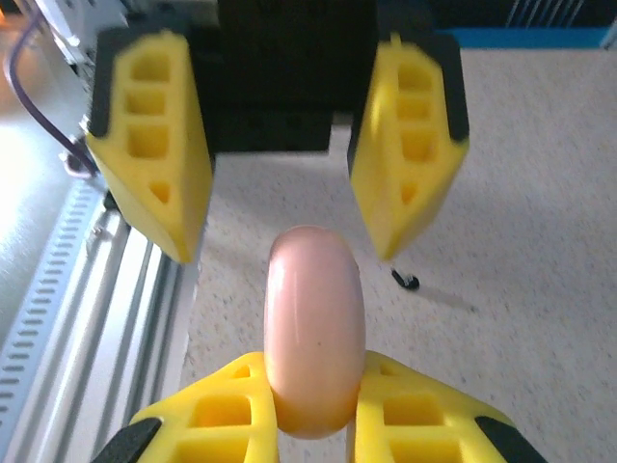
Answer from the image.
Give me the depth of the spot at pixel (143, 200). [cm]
9.4 cm.
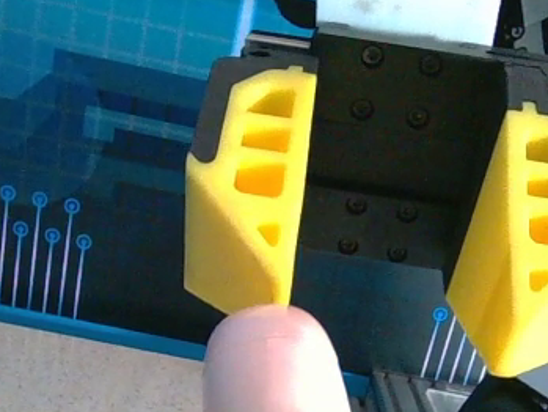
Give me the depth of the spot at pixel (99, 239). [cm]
71.0 cm.
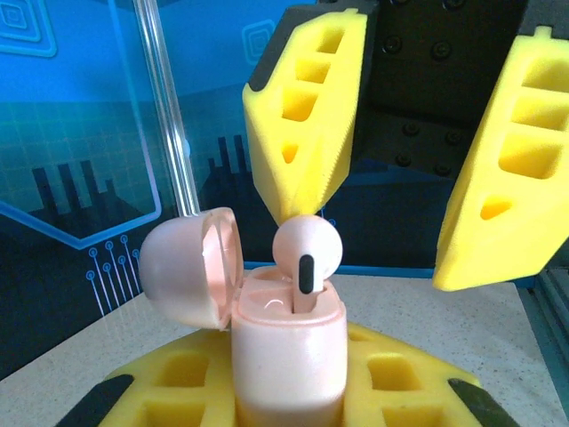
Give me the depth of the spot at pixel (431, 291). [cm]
58.1 cm.
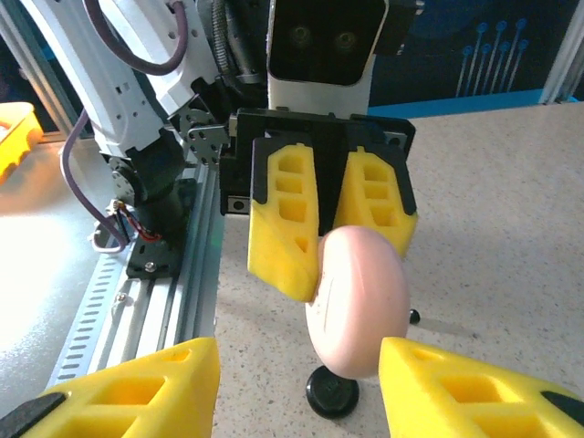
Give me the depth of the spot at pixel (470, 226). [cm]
48.4 cm.
